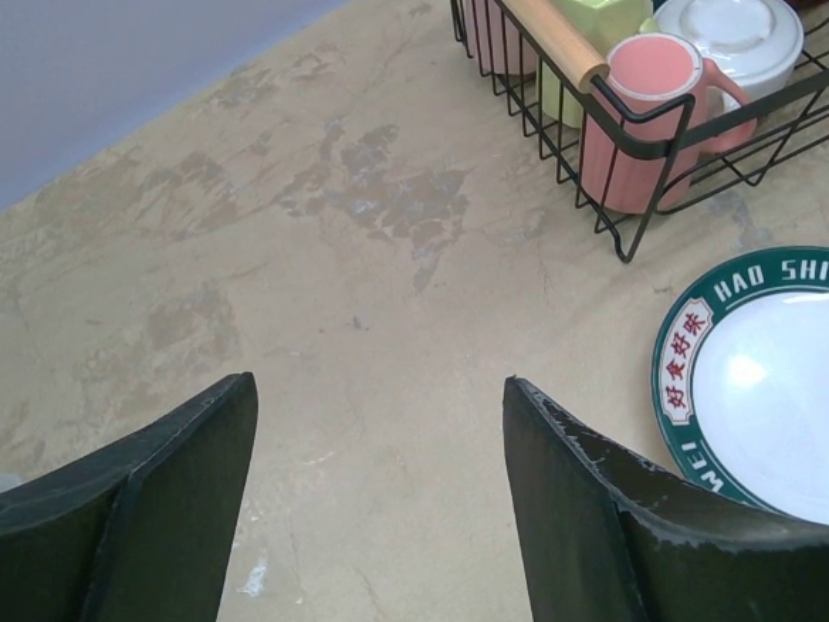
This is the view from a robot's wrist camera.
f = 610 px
In this picture, the salmon mug near x=662, y=70 is positioned, with respect to the plate near x=828, y=375, to the left.
The answer for where the salmon mug near x=662, y=70 is vertically in the image relative to the plate near x=828, y=375 is up.
